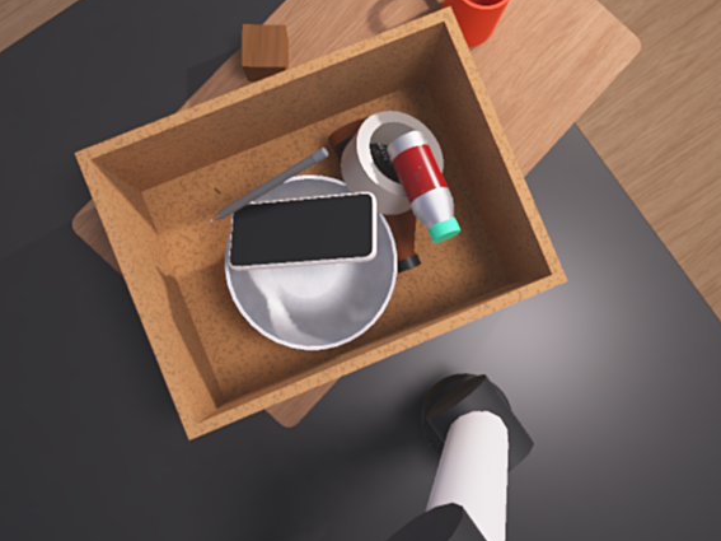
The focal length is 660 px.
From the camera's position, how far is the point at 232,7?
2.771 feet

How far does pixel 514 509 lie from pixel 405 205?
398mm

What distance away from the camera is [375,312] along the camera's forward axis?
0.748 meters

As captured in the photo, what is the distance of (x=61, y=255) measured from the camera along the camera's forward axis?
81.5 cm

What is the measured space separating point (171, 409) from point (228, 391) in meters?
0.073

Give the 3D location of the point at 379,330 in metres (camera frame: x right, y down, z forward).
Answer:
(0.023, 0.073, 0.815)

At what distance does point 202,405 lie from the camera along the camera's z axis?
2.266 feet

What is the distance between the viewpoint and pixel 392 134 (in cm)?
75.4

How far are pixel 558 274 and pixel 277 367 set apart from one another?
35.2 centimetres

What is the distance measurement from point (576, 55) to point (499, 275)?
0.985ft

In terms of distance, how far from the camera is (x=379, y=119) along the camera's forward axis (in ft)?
2.373

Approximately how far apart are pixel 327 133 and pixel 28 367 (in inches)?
18.17

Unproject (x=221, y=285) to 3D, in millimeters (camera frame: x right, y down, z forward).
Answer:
(-169, 19, 813)

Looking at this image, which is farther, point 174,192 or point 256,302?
point 174,192

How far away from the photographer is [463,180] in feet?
2.730

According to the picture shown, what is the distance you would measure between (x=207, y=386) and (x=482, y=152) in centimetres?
40.0

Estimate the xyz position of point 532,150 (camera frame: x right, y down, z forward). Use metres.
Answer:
(0.217, -0.151, 0.841)

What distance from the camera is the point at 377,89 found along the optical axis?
0.801 meters

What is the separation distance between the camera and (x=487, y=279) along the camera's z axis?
824 mm

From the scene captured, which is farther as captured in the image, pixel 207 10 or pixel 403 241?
pixel 207 10
